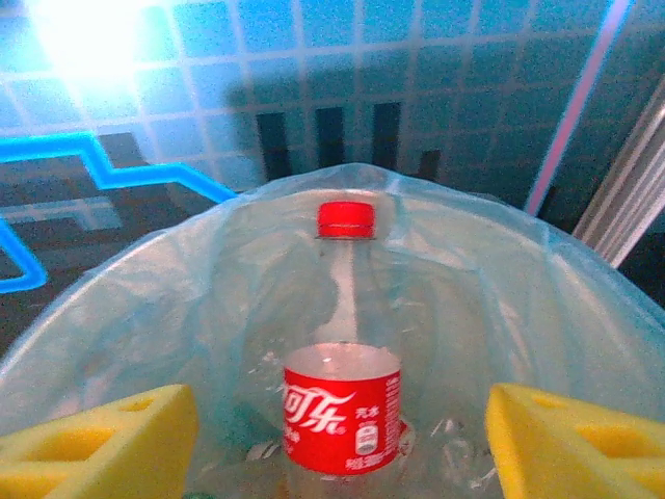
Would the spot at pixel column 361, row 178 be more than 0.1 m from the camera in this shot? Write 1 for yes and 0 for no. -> 1
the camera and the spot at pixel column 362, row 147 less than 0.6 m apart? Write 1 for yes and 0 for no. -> 1
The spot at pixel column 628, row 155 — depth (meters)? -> Maybe 0.341 m.
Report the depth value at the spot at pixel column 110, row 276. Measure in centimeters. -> Depth: 18.5 cm.
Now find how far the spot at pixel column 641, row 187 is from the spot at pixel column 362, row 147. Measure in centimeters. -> approx 24.3 cm
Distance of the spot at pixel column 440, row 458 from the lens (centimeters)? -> About 24.8 cm.
